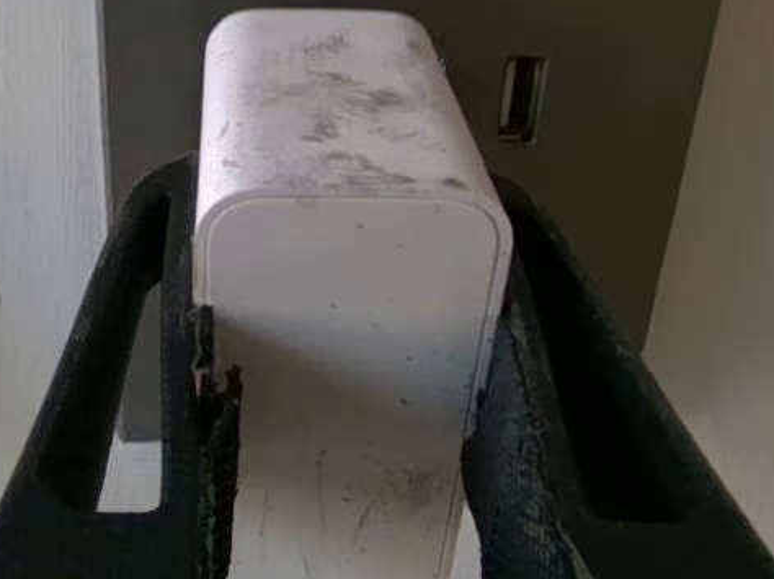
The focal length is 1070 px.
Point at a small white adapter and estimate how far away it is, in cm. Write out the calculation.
Location: (350, 296)
Opposite edges: (213, 311), (500, 311)
Size in the image = 500 - 213 = 287 px
Physical size ≈ 2.8 cm
Distance = focal length * physical size / size in the image = 1070 * 2.8 / 287 = 10.4 cm
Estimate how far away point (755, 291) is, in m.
0.181
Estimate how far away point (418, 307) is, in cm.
10.4
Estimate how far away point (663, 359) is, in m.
0.186
